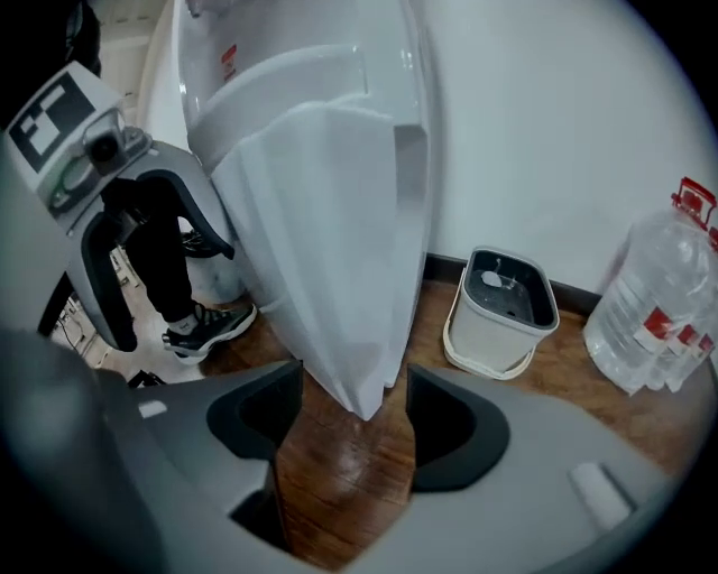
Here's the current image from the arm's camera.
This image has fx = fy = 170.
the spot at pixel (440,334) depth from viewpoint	379 mm
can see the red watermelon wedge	no
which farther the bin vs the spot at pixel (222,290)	the spot at pixel (222,290)
